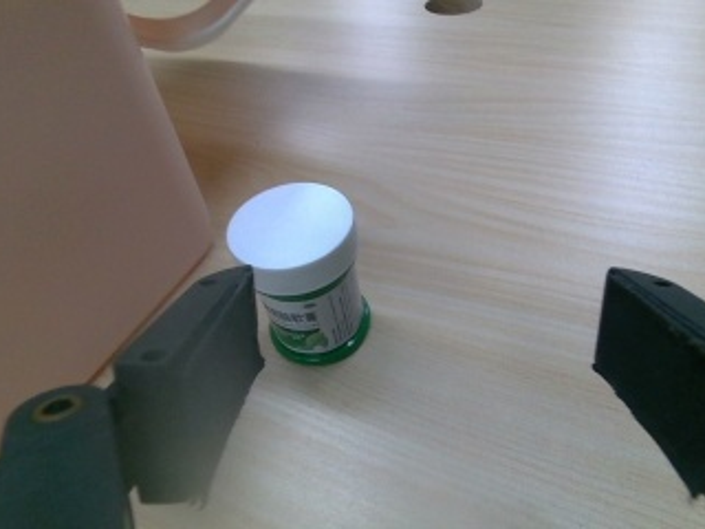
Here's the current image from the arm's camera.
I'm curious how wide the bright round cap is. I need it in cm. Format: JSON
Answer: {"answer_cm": 3.7}
